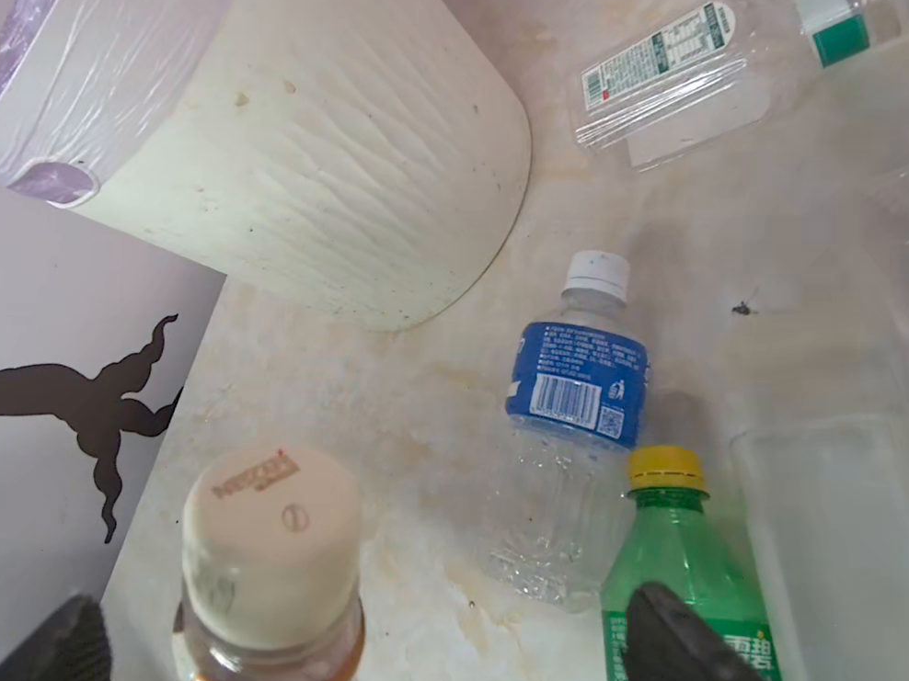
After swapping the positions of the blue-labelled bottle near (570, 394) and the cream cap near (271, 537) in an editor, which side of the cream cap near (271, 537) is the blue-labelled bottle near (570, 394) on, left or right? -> left
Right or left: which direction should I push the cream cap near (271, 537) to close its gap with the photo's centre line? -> right
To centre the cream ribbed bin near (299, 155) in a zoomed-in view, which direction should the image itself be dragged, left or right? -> right
